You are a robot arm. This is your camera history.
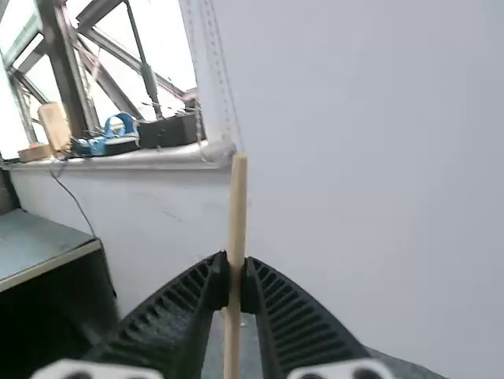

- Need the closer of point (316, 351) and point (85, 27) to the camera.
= point (316, 351)
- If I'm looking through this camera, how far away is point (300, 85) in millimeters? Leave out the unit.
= 423
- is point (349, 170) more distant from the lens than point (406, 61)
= yep
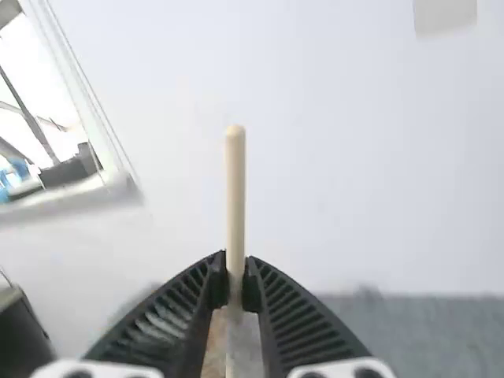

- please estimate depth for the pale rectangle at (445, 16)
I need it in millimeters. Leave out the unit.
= 392
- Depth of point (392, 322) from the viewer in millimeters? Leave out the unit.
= 487
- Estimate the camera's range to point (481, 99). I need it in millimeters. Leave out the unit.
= 408
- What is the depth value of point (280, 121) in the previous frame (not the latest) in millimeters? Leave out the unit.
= 460
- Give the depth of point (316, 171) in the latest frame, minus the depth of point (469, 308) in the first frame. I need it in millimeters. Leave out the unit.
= 185
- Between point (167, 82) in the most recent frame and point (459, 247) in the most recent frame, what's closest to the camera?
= point (459, 247) in the most recent frame
